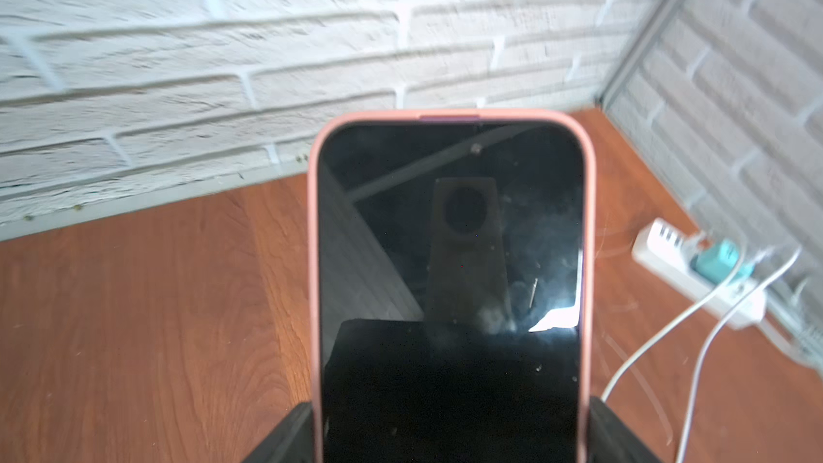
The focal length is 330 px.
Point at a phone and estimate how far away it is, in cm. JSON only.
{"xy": [504, 382], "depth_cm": 8.0}
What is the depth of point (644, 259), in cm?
42.9
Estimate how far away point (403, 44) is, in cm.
37.2
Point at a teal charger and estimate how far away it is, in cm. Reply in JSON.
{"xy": [714, 263], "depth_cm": 38.0}
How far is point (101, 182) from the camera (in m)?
0.342
